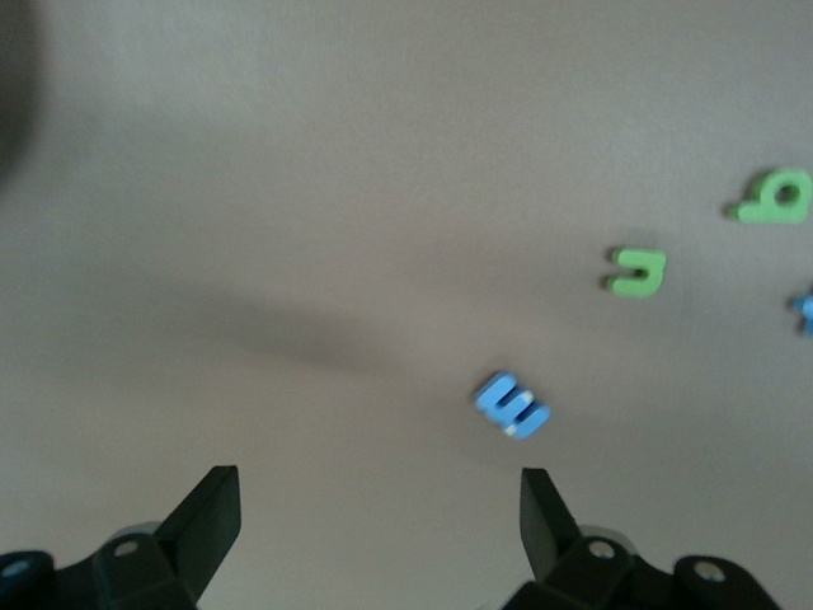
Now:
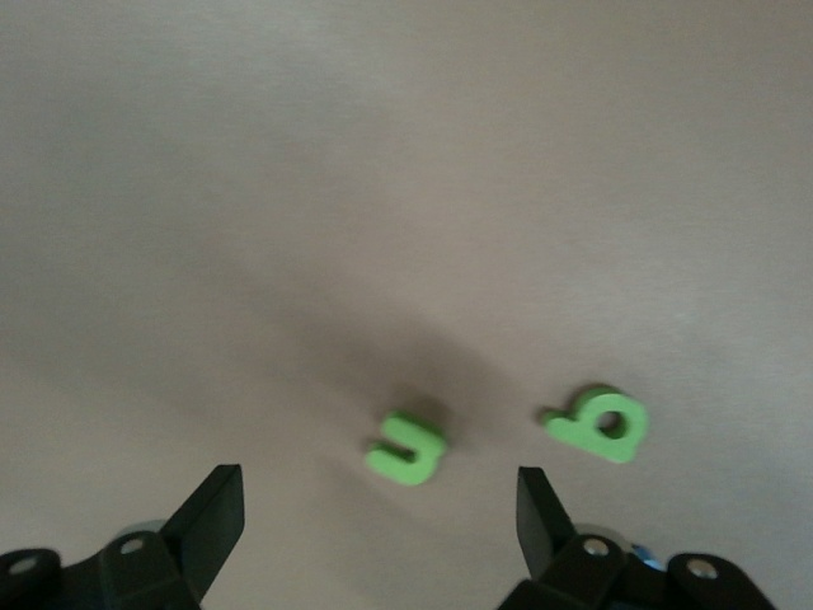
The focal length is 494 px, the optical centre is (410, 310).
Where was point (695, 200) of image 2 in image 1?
out of view
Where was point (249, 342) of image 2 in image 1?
[497, 237]
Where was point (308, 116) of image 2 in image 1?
[495, 52]
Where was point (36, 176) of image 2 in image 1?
[304, 175]
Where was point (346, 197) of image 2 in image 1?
[541, 102]
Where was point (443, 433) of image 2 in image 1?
[658, 250]
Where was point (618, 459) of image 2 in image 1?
[796, 216]
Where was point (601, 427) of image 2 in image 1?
[774, 200]
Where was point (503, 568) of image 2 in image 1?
[726, 332]
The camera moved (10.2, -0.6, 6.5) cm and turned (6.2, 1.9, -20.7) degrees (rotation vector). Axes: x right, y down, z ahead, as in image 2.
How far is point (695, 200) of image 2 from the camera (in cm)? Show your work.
In image 1: out of view, so can't triangulate
Estimated depth ~ 16.4 cm
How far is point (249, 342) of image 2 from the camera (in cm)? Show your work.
In image 1: (497, 237)
Lens distortion: small
Corrected for the turn = (497, 237) rotated by (-6.2, -1.9, 20.7) degrees = (490, 322)
Disparity in x = 490 - 249 = 241 px
Pixels from centre = 490 - 410 = 80 px
Depth = (focal length * move right - pixels from centre * move ahead) / disparity = (494 * 10.2 - 80 * 6.5) / 241 = (5038.8 - 520) / 241 = 4518.8 / 241 = 18.8 cm
